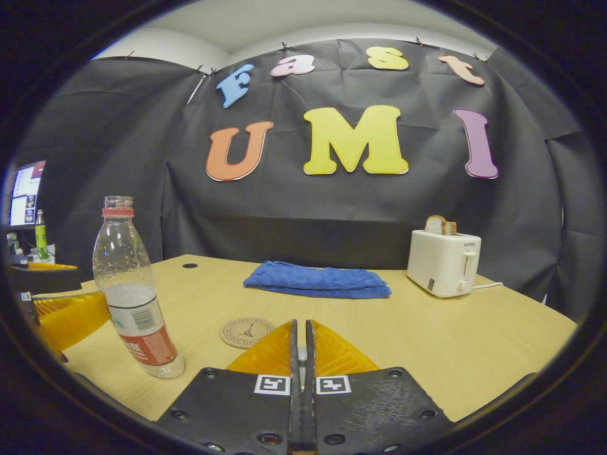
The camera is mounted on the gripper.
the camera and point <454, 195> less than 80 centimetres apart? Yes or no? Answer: yes
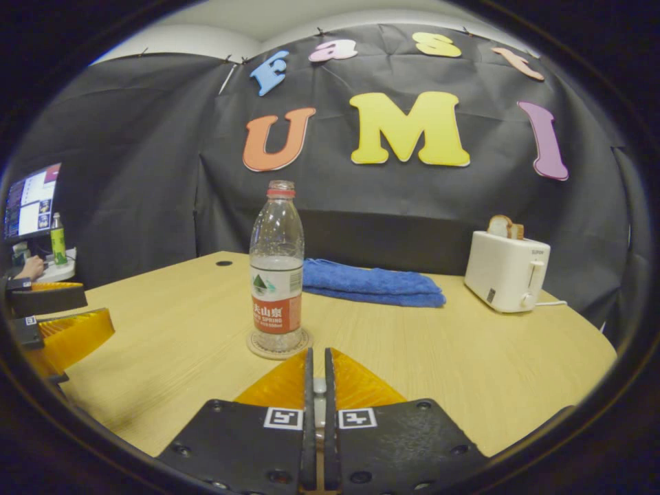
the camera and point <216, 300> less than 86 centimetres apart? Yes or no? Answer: yes
